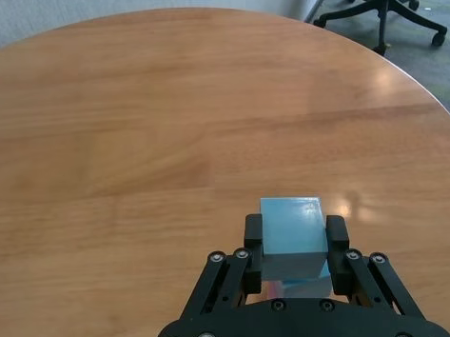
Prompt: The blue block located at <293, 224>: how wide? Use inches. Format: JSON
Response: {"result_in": 1.1}

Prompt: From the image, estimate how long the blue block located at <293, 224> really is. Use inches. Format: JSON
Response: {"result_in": 1.6}

